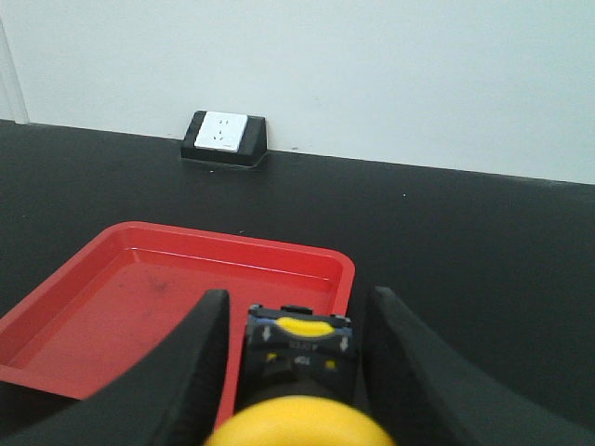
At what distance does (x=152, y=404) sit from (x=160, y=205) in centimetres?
69.4

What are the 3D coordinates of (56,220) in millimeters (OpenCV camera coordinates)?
(-357, 19, 688)

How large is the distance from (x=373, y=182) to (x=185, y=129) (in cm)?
41.8

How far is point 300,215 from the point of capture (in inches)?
28.05

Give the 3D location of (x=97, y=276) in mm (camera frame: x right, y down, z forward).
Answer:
(-245, 84, 569)

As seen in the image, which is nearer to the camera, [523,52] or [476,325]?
[476,325]

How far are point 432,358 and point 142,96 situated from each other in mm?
971

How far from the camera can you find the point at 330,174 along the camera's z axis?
0.841 m

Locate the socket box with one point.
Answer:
(224, 137)

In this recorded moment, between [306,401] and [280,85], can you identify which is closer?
[306,401]

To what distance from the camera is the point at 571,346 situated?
0.482 meters

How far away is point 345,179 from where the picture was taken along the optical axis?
81.9 cm

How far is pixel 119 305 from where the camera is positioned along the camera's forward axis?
52.6 cm

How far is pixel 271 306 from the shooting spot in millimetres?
528

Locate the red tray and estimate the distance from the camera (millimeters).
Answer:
[233,240], 592 millimeters

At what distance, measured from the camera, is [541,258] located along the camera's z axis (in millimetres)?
619

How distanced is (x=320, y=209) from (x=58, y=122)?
2.231ft

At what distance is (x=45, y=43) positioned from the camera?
0.952 m

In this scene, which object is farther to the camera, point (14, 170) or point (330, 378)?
point (14, 170)
